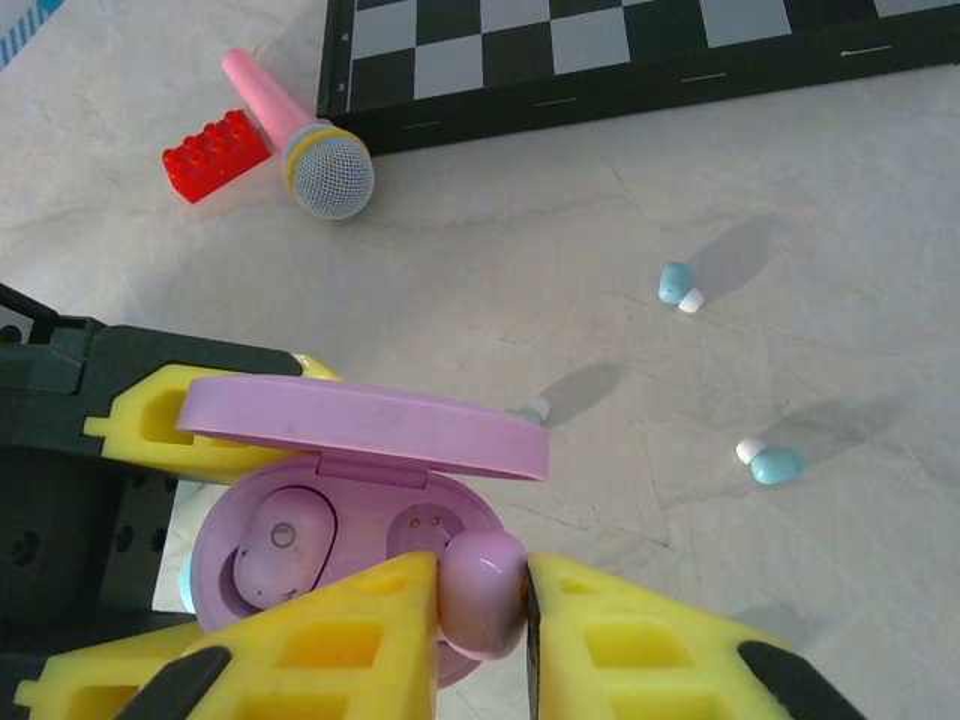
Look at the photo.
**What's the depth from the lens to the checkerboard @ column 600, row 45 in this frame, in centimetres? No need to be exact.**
Approximately 32 centimetres.

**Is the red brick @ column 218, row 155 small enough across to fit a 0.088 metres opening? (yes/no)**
Yes.

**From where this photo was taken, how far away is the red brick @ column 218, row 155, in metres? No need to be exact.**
That's 0.38 metres.

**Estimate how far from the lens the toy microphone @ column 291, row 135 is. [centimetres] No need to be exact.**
33 centimetres from the camera.

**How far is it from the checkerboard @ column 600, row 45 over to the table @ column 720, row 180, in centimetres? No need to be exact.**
Around 10 centimetres, point to point.

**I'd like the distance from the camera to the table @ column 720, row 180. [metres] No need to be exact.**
Approximately 0.32 metres.

